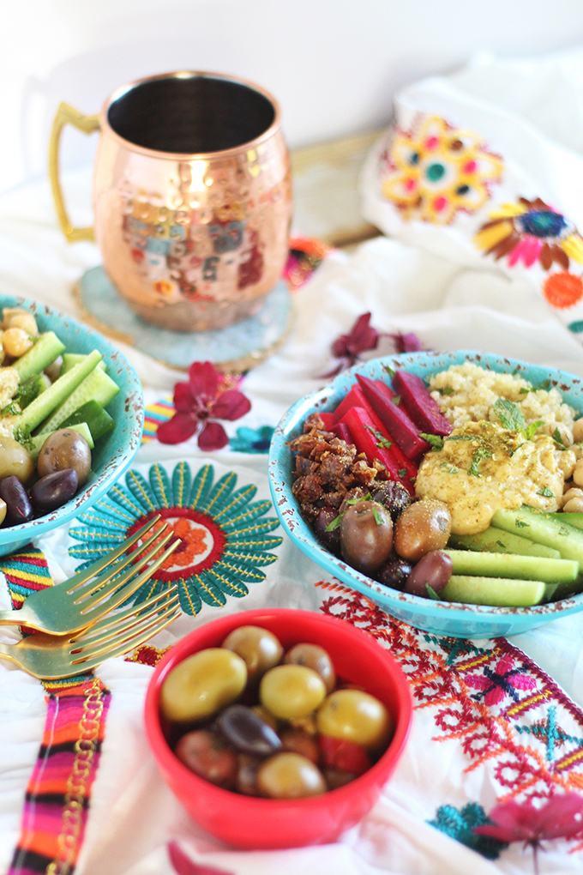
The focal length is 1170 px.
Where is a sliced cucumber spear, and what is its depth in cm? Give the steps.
Pixel: (495, 592)
Opposite edges: (441, 589), (553, 593)
Size in the image = √((553 - 441)² + (593 - 589)²) = 112 px
Physical size ≈ 3.9 cm
Distance from the camera = focal length · physical size / size in the image = 1170 · 3.9 / 112 = 40.7 cm
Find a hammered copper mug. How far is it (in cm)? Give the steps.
Pixel: (187, 196)
Opposite edges: (163, 75), (212, 327)
Size in the image = √((212 - 163)² + (327 - 75)²) = 257 px
Physical size ≈ 12.0 cm
Distance from the camera = focal length · physical size / size in the image = 1170 · 12.0 / 257 = 54.6 cm
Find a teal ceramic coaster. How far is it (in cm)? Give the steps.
Pixel: (187, 343)
Opposite edges: (82, 313), (281, 343)
Size in the image = √((281 - 82)² + (343 - 313)²) = 201 px
Physical size ≈ 10.2 cm
Distance from the camera = focal length · physical size / size in the image = 1170 · 10.2 / 201 = 59.4 cm
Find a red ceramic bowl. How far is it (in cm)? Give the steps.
Pixel: (286, 813)
Opposite edges: (216, 836), (363, 631)
Size in the image = √((363 - 216)² + (836 - 631)²) = 252 px
Physical size ≈ 7.5 cm
Distance from the camera = focal length · physical size / size in the image = 1170 · 7.5 / 252 = 34.8 cm
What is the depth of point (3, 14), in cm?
58.5
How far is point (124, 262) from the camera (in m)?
0.55
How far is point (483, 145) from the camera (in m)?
0.64
